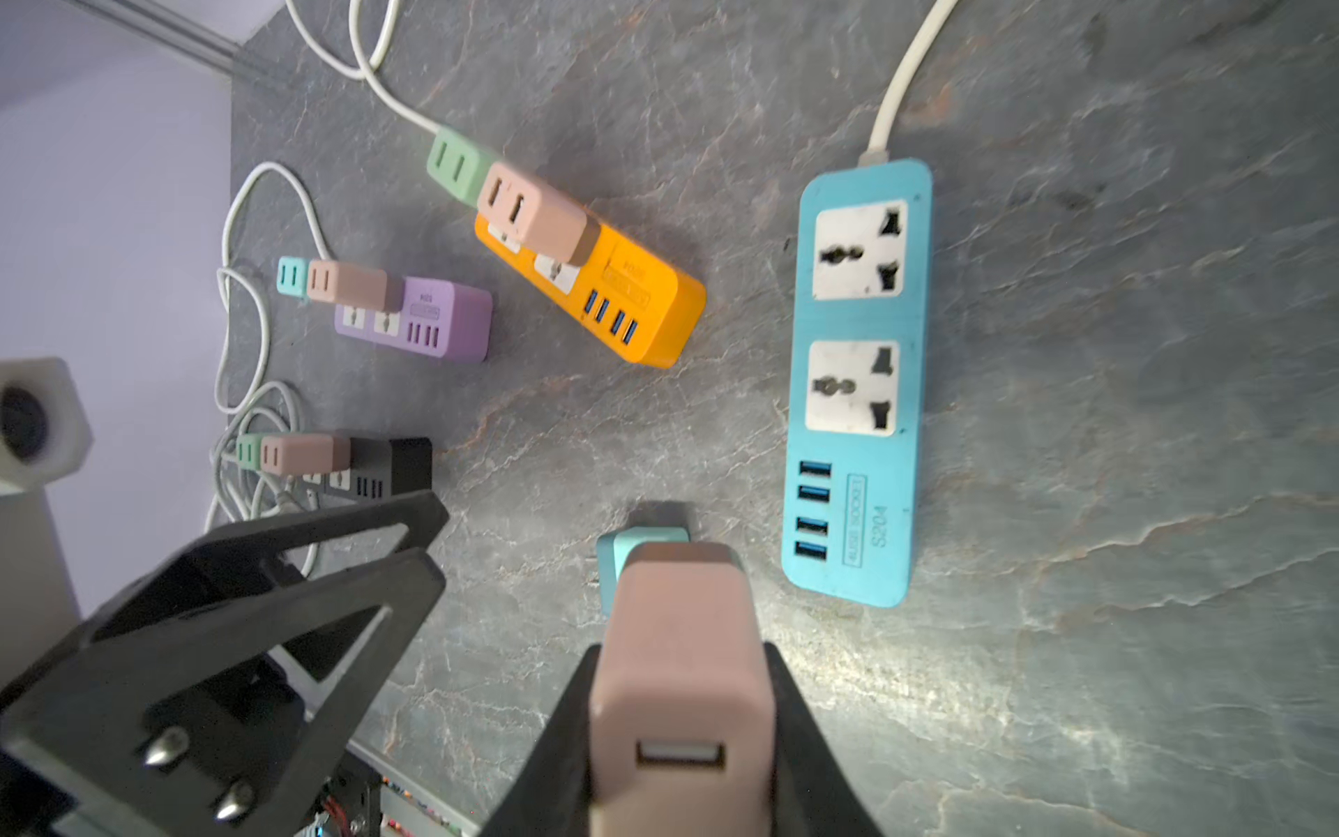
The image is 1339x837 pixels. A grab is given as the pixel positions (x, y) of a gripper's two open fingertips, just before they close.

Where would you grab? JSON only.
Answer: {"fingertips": [[513, 273], [607, 176]]}

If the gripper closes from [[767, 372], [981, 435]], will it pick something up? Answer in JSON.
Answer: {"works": true}

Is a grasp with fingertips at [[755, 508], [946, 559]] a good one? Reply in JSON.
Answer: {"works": false, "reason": "off_balance"}

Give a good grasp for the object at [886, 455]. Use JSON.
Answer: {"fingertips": [[782, 383], [958, 389]]}

